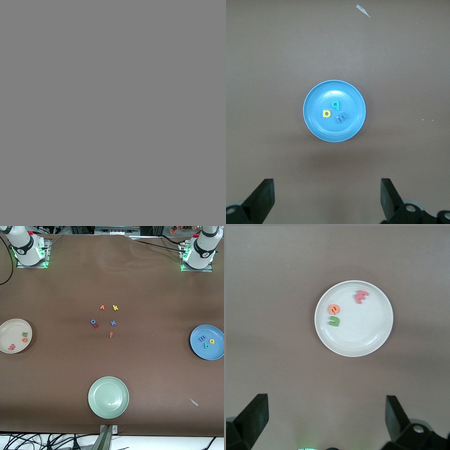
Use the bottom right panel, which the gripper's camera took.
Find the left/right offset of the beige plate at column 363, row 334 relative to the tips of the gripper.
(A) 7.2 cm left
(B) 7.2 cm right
(B)

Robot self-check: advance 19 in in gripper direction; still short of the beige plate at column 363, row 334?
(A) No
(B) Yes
(A)

